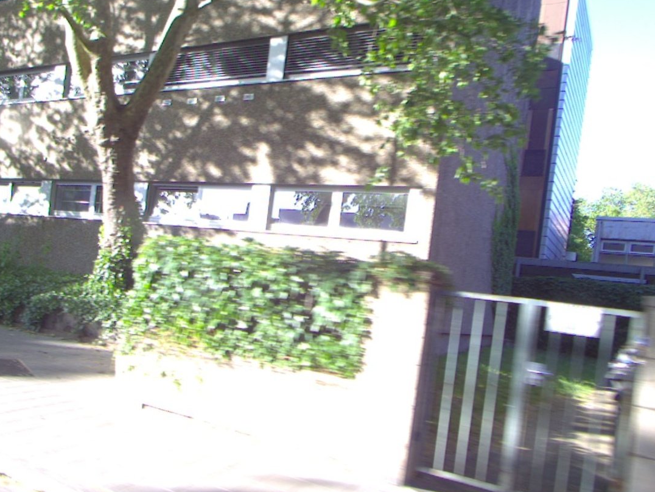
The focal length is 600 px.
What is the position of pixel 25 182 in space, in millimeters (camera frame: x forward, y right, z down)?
(20778, -10763, -2189)

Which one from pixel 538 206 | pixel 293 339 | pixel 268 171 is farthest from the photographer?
pixel 538 206

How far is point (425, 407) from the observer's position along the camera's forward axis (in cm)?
478

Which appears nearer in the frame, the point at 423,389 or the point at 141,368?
the point at 423,389

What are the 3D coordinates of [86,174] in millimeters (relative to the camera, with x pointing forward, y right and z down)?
(18816, -7717, -2208)

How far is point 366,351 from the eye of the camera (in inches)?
193

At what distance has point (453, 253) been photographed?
1524 centimetres

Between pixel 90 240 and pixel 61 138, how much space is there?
3.69m

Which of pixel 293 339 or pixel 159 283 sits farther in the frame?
pixel 159 283

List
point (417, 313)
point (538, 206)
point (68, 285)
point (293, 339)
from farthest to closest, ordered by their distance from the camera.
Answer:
point (538, 206) > point (68, 285) > point (293, 339) > point (417, 313)

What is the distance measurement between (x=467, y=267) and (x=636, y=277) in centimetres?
1200

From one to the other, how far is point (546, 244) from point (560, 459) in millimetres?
24462

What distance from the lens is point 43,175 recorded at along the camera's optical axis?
1976 centimetres

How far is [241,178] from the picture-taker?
632 inches

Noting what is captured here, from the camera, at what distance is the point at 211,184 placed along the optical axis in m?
16.8

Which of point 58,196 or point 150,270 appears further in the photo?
point 58,196

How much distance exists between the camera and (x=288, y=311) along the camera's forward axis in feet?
17.6

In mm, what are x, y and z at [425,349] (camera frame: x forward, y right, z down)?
(4814, 768, 797)

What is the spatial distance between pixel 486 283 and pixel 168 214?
1013cm

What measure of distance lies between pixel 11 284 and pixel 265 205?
640 centimetres

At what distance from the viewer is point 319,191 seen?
599 inches

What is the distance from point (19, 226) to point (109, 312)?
12.0 meters

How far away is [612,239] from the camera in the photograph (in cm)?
3645
